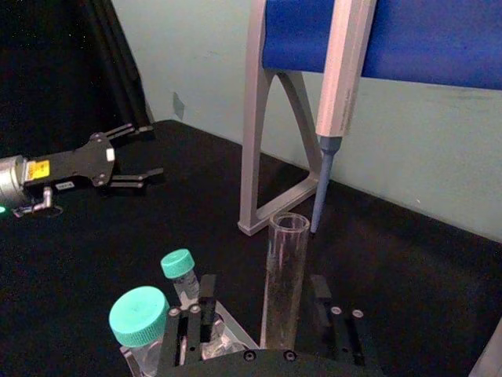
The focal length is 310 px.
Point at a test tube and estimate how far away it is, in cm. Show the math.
Location: (284, 283)
Edge pixels: (265, 279), (302, 282)
Size in the image = √((302 - 265)² + (282 - 279)²) = 37 px
Real size ≈ 1.8 cm
Depth = focal length · real size / size in the image = 310 · 1.8 / 37 = 15.1 cm
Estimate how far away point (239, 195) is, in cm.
49.5
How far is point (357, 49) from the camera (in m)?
0.221
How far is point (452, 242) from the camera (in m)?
0.347
